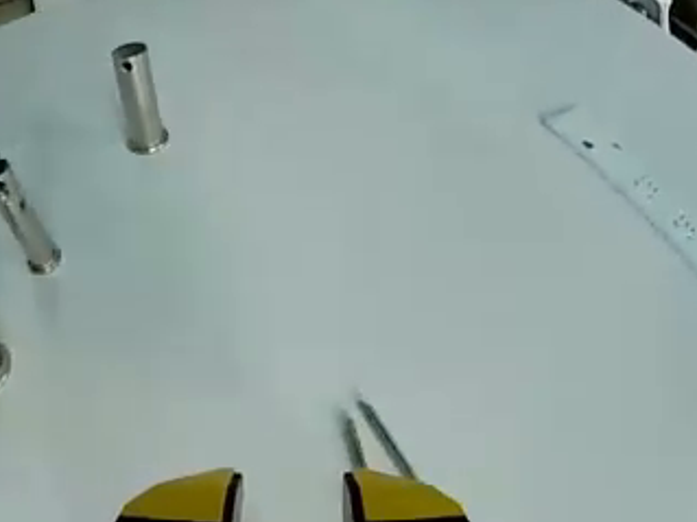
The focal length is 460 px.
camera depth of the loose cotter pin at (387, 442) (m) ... 0.166
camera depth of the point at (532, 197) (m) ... 0.263
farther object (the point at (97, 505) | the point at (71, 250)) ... point at (71, 250)
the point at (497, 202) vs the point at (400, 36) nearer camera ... point at (497, 202)
